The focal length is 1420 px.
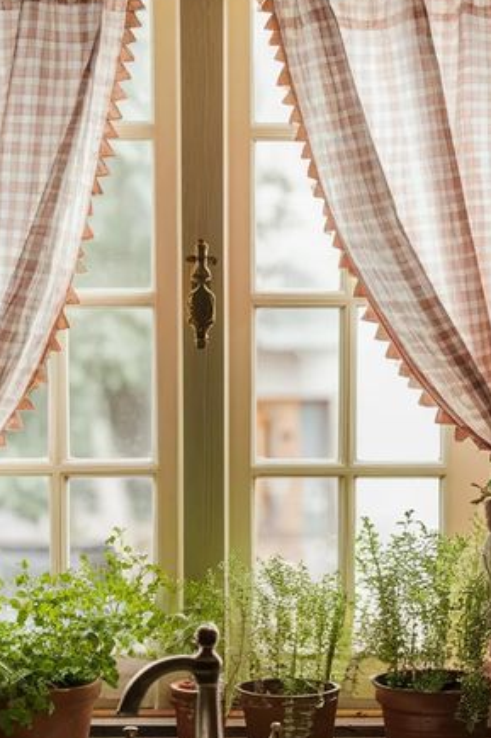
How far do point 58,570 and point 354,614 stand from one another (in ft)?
1.97

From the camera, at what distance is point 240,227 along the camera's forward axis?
287cm

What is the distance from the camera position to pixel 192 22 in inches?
109

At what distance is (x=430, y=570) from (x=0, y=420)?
836mm

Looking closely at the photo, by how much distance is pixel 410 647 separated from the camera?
264cm

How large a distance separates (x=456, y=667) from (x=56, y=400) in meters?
0.94

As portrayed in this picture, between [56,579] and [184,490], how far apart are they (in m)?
0.31

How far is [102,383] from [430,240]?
0.72 m

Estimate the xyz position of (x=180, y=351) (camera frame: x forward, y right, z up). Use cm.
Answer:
(282, -13, 4)

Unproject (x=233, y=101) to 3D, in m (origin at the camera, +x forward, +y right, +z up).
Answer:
(2.86, -0.02, 0.54)

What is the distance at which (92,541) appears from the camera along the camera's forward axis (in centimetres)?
285

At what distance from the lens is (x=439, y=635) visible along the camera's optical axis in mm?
2622

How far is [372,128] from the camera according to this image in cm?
264

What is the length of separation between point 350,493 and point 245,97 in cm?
83

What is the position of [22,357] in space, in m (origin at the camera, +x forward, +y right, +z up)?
(2.60, -0.41, 0.02)

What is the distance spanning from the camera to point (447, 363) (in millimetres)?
2616

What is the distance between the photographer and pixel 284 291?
9.47 feet

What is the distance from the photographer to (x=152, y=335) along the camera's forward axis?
2.87 metres
